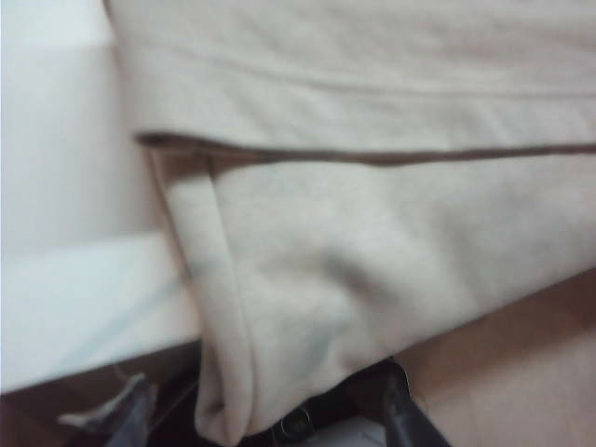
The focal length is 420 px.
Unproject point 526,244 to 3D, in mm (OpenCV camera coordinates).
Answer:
(82, 7, 158)

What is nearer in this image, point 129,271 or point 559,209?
point 129,271

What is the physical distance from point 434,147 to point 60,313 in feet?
0.396

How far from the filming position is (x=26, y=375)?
0.102 meters

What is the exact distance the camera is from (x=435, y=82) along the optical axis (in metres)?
0.146

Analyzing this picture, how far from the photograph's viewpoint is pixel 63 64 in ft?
0.362

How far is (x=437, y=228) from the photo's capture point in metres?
0.144

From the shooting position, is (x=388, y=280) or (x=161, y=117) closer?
(x=161, y=117)

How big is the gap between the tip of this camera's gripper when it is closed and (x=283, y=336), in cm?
1.6

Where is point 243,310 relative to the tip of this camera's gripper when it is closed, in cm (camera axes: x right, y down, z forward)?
(-0.6, -1.6, 1.1)

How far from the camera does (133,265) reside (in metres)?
0.112

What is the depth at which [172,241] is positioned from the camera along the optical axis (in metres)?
0.116

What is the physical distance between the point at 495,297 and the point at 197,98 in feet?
0.385

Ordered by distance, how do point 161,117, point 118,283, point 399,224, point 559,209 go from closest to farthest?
point 161,117, point 118,283, point 399,224, point 559,209

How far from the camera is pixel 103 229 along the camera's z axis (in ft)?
0.363

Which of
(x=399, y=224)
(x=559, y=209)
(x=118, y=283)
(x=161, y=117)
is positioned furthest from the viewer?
(x=559, y=209)

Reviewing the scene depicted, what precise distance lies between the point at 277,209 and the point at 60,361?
0.066 metres

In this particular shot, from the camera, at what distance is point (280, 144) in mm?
114

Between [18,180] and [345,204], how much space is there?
0.086 metres

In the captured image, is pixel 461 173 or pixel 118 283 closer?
pixel 118 283

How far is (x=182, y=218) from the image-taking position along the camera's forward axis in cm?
10.7

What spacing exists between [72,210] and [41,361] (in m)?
0.038

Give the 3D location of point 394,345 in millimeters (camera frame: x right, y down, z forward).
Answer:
(28, 38, 132)

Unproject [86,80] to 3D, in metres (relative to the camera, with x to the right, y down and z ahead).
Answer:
(-0.058, -0.038, 0.112)

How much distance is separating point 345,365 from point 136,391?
0.059 metres

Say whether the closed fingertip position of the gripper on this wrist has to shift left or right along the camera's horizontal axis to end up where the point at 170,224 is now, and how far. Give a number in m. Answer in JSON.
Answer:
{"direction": "left", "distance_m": 0.027}
